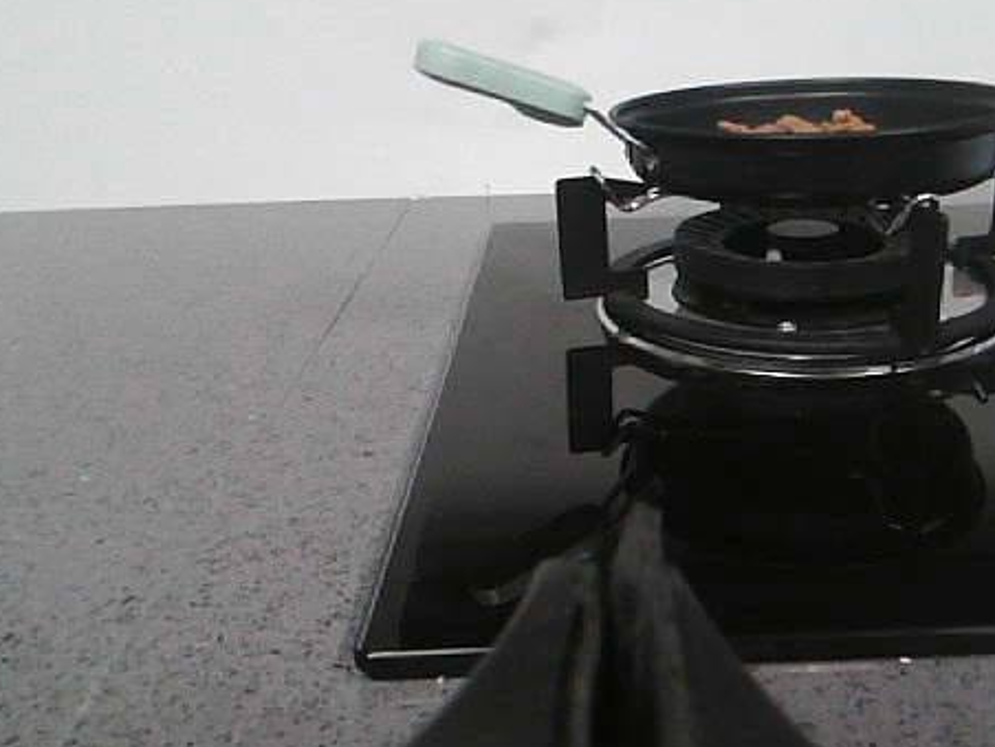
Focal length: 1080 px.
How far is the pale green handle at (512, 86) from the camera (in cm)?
38.1
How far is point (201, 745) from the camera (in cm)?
23.0
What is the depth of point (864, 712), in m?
0.233
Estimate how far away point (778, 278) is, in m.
0.410
